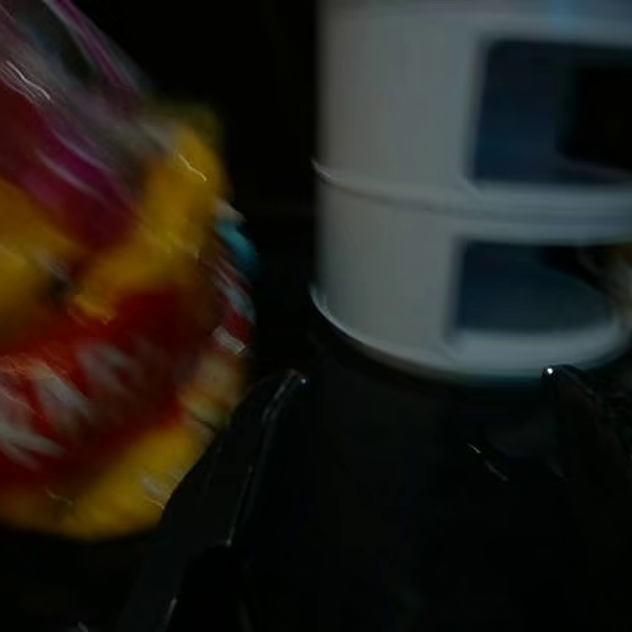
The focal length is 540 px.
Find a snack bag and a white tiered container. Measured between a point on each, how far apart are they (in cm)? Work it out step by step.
Snack bag: at (80, 329), depth ≈ 19.2 cm
White tiered container: at (489, 211), depth ≈ 30.4 cm
Difference across the image ≈ 17.9 cm
Depth difference = 30.4 - 19.2 = 11.2 cm
Total distance = √(difference across the image² + depth difference²) = √(17.9² + 11.2²) = 21.1 cm
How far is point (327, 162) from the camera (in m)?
0.364
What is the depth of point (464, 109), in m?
0.285
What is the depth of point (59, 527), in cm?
21.5
